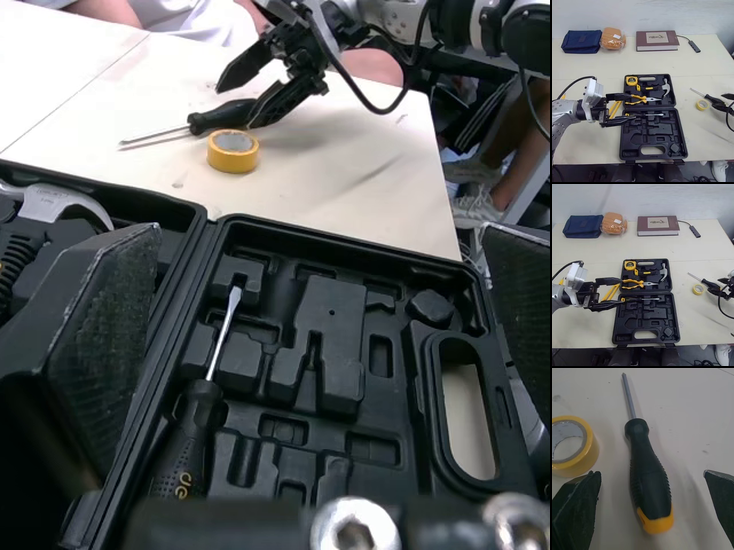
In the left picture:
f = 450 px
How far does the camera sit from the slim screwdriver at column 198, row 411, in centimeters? Roughly 21.8 cm.
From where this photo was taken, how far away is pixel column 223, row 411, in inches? Roughly 9.0 in.
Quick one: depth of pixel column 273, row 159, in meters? Roughly 0.414 m.
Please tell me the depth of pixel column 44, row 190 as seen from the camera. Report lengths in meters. Roughly 0.298 m.
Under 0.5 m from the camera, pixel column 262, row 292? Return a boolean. True
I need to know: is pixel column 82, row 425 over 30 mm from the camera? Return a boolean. True
